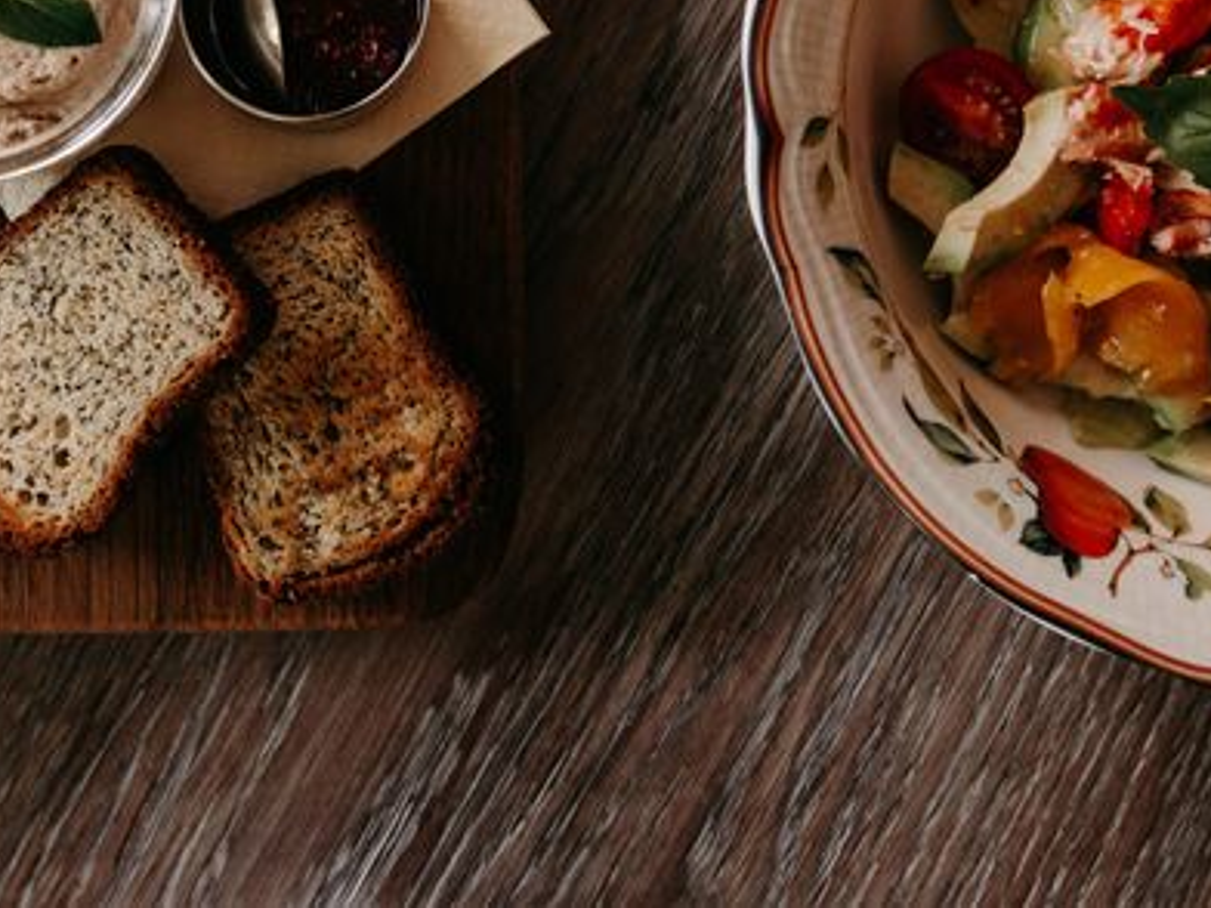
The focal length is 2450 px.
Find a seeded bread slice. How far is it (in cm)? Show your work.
Pixel: (338, 409)
Endpoints: (322, 180), (350, 591)
Span in pixels = √((350 - 322)² + (591 - 180)²) = 412 px
Real span ≈ 9.5 cm
Depth = focal length · real span / span in pixels = 2450 · 9.5 / 412 = 56.5 cm
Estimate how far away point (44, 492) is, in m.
0.567
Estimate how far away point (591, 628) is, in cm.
61.5
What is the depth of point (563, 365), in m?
0.614
